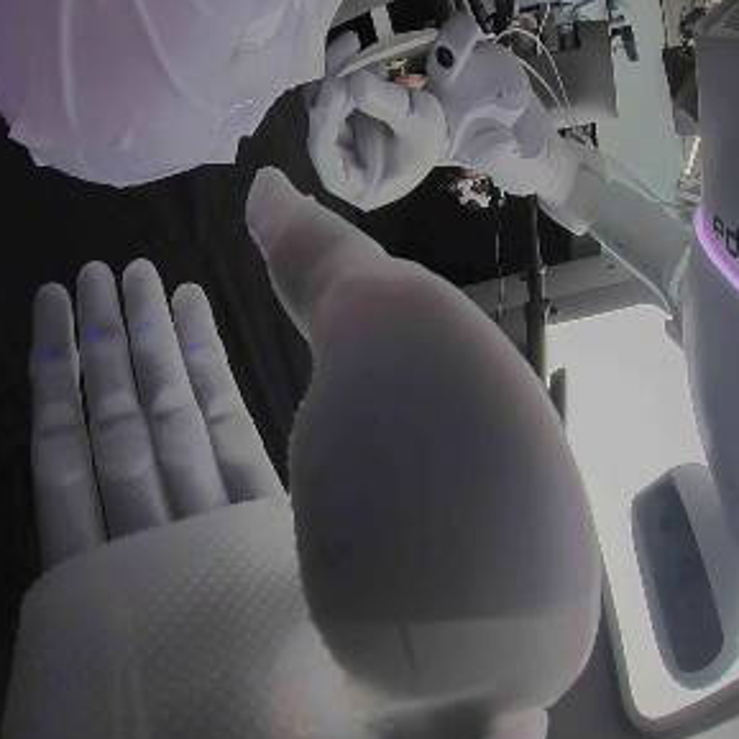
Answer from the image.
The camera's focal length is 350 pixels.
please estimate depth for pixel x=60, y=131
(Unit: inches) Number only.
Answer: 3.2
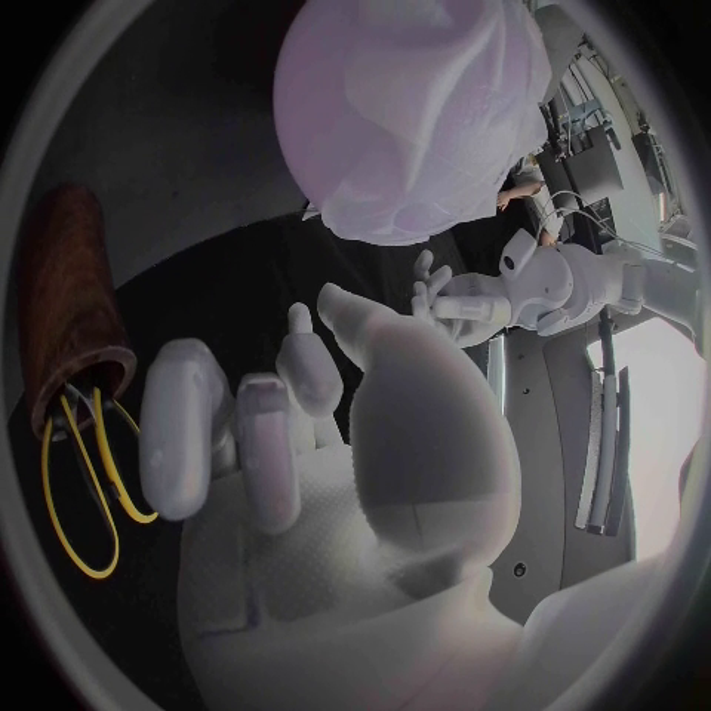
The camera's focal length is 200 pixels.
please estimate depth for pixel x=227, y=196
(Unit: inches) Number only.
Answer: 6.6
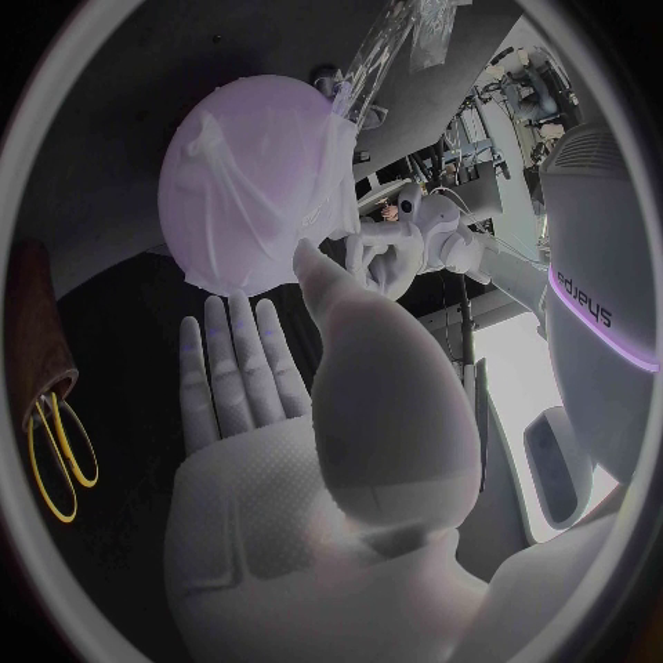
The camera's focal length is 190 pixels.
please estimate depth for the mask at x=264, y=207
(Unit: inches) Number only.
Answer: 4.0
